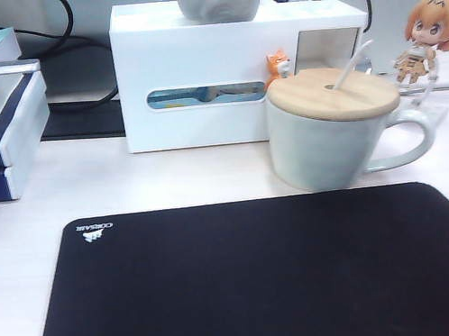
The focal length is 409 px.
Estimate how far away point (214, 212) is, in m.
0.338
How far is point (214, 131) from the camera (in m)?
0.422
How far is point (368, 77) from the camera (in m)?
0.353
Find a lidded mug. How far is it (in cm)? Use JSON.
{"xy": [331, 130], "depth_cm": 30.9}
